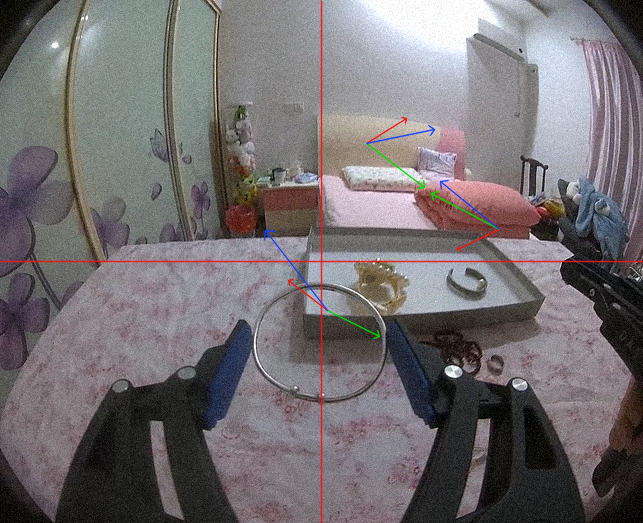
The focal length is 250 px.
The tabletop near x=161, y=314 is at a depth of 268 millimeters.
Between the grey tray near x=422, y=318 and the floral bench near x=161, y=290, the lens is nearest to the grey tray.
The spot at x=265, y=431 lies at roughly 159 millimeters from the camera.
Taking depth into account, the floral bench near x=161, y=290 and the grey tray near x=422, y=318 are 350 millimeters apart.
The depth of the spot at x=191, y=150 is 1431 millimeters.
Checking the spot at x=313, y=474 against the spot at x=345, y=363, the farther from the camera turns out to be the spot at x=345, y=363.
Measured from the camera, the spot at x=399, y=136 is 1971 millimeters away.
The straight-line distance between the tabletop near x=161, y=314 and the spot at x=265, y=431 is 208 millimeters.
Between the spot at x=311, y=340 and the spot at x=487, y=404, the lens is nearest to the spot at x=487, y=404.
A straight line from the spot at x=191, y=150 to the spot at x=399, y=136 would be 1744 millimeters long.
